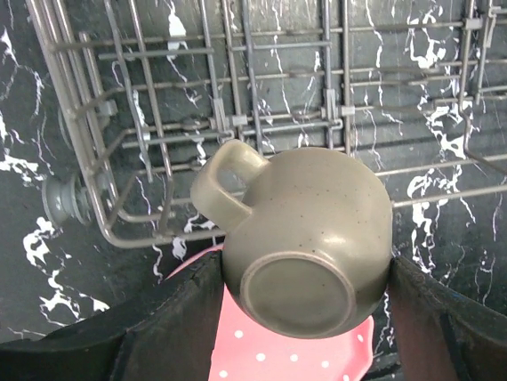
Distance to the camera of the mug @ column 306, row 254, compared with the pink plate @ column 283, row 378: closer.
Sliding the pink plate @ column 283, row 378 over to the mug would move it in the image in this vertical direction: up.
